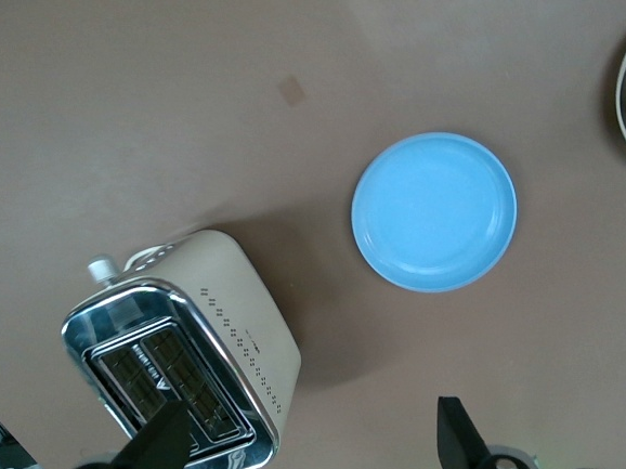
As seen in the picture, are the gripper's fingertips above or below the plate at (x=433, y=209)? Below.
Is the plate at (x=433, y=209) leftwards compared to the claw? No.
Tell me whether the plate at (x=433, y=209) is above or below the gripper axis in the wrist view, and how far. Up: 7.7 cm.
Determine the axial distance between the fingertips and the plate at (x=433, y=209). About 36.7 cm.
